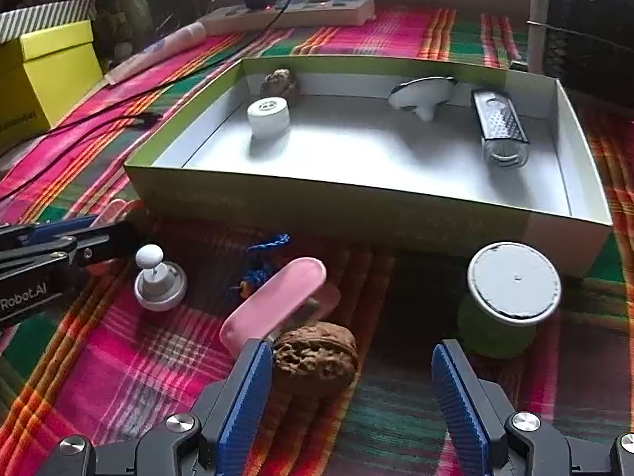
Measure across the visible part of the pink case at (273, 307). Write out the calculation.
Actual span ≈ 4.6 cm
Endpoints: (219, 338), (326, 278)
Span in pixels = √((326 - 219)² + (338 - 278)²) = 123 px
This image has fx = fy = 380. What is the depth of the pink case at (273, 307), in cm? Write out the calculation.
Depth = focal length · actual span / span in pixels = 380 · 4.6 / 123 = 14.2 cm
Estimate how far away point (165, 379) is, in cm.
14.0
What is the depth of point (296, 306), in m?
0.132
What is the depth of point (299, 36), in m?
0.399
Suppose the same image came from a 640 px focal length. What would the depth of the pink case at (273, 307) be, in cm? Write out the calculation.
Depth = focal length · actual span / span in pixels = 640 · 4.6 / 123 = 23.9 cm
